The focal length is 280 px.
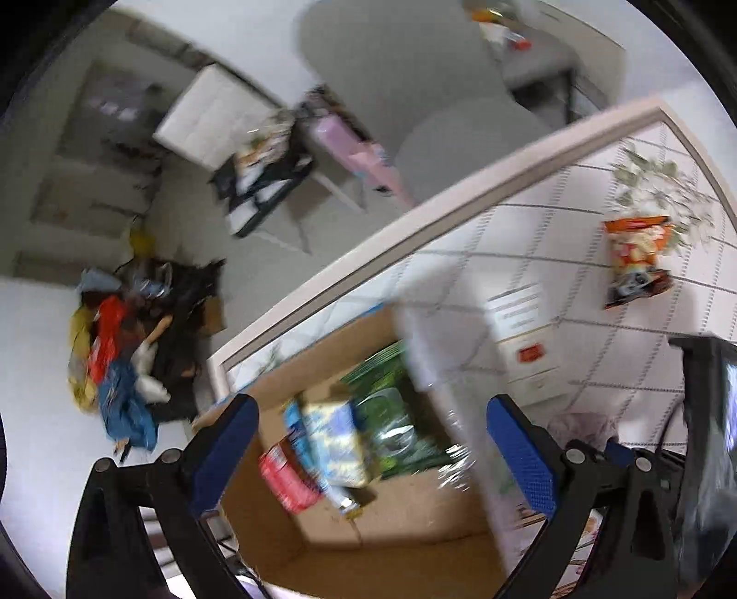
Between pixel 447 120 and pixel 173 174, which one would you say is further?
pixel 173 174

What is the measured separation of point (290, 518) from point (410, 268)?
426 millimetres

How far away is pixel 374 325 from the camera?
0.680ft

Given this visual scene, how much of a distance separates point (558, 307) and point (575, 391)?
0.082 m

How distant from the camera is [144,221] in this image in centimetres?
322.7

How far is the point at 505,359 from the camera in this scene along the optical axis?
0.795ft

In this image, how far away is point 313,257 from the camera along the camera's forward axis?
1.328 meters

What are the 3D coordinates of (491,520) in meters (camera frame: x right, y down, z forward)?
(0.126, 0.216, 0.216)

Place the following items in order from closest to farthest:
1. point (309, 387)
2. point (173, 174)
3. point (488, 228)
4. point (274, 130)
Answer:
point (488, 228), point (309, 387), point (274, 130), point (173, 174)

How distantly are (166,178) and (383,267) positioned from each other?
172.52 inches

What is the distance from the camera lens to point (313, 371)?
26.6cm

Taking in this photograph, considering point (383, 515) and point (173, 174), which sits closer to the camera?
point (383, 515)

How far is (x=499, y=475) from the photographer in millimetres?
225

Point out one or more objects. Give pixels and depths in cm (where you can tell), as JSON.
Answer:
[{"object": "checked worktop", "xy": [576, 221], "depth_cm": 21.4}, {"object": "orange snack bag", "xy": [638, 261]}]

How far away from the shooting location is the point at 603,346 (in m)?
0.195

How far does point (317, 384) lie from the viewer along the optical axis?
330 millimetres

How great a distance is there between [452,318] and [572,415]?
15.9 centimetres

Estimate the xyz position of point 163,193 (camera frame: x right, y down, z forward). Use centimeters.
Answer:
(-288.1, -166.4, 286.9)
